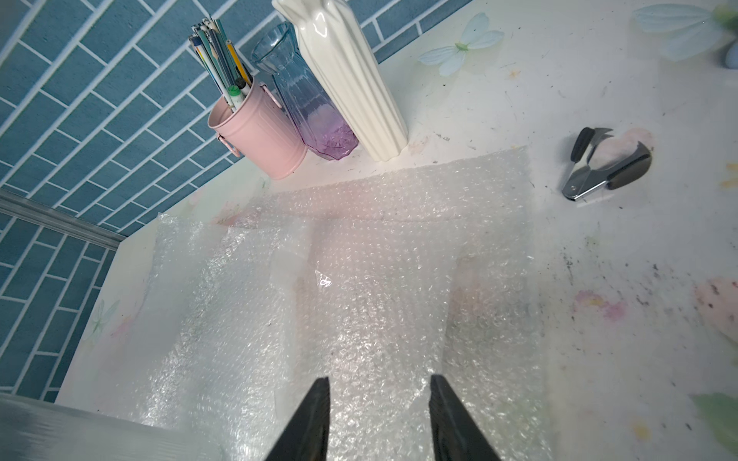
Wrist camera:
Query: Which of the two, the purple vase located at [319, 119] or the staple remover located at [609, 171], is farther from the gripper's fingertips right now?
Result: the purple vase
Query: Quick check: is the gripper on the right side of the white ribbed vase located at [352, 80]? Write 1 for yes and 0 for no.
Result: 1
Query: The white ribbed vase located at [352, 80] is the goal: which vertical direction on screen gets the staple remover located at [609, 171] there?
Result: up
